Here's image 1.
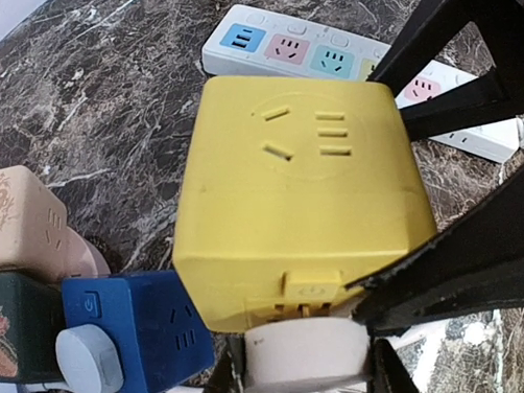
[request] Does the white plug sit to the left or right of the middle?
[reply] left
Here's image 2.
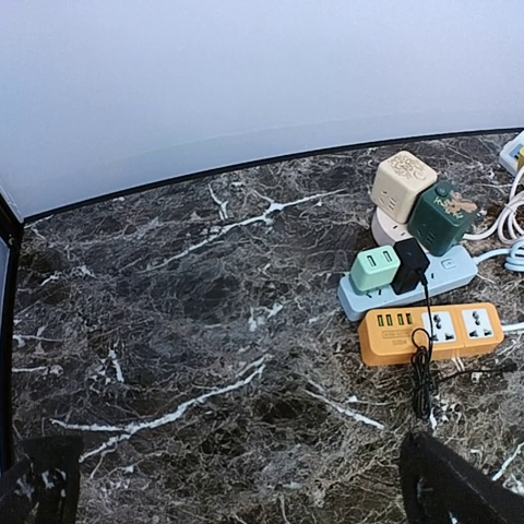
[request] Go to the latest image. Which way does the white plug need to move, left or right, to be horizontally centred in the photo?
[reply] left
